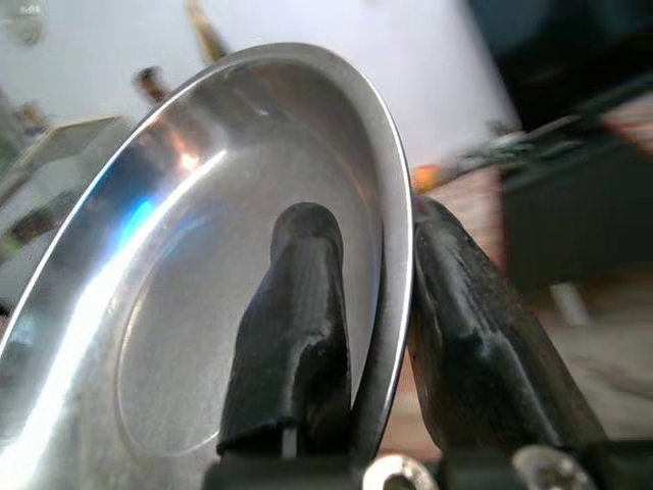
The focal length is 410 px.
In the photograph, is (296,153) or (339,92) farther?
(296,153)

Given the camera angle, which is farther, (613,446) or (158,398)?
(158,398)

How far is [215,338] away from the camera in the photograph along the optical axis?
0.15m

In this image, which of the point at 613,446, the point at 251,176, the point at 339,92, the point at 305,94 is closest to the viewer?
the point at 613,446

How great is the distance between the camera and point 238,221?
168mm

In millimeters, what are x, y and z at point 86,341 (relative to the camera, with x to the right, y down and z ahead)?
(-113, 48, 195)

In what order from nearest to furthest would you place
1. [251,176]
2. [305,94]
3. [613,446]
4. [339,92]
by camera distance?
[613,446]
[339,92]
[305,94]
[251,176]

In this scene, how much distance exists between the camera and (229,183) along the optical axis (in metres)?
0.18

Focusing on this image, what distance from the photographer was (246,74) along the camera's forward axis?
0.500 ft

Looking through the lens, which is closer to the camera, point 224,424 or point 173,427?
point 224,424

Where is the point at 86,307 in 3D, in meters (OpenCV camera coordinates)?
(-0.116, 0.033, 0.200)

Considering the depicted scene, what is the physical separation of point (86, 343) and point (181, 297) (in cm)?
6.0

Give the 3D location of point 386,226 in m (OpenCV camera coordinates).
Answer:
(0.011, -0.003, 0.076)

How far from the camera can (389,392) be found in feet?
0.21

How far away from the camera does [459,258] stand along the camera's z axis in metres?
0.07

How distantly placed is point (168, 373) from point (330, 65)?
0.407 ft

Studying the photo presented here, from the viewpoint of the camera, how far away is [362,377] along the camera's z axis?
6.8 centimetres

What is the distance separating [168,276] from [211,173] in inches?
2.02

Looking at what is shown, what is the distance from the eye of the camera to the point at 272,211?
15.4 centimetres

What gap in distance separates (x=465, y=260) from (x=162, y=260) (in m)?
0.16

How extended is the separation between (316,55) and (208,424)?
119 mm

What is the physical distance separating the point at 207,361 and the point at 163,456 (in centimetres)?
3.3

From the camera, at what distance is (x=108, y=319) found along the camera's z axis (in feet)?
0.65
